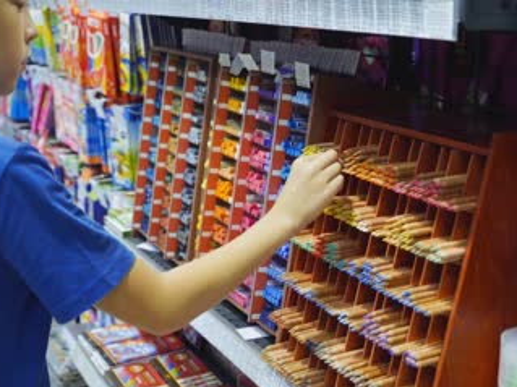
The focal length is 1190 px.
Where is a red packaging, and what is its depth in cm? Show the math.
Location: (102, 52)
Edge pixels: (101, 12), (109, 97)
Apparent size = sqrt((109 - 101)^2 + (97 - 12)^2) = 85 px
Physical size: about 21.0 cm
Depth = focal length * physical size / apparent size = 1190 * 21.0 / 85 = 294.0 cm
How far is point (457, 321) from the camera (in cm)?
151.1
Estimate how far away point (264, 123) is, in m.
2.01
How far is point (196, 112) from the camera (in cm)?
225.3
